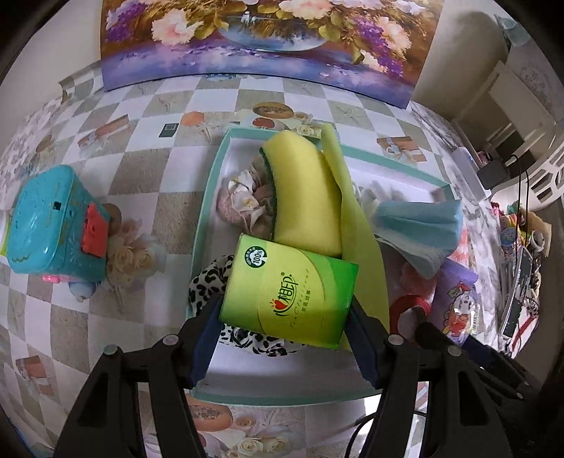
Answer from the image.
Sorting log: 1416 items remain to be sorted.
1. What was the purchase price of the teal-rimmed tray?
The price of the tray cannot be determined from the photo.
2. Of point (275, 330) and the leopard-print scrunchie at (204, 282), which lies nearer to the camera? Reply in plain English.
Comparing point (275, 330) and the leopard-print scrunchie at (204, 282), the smaller distance from the camera belongs to point (275, 330).
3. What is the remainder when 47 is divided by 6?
The remainder is 5
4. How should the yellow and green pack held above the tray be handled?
It should be held with light, even pressure so that the pack is not crushed.
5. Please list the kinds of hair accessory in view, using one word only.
Scrunchies
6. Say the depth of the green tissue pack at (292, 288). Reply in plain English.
From the viewpoint of this photo, the green tissue pack at (292, 288) is 3.9 inches away.
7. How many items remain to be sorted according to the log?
1416 items
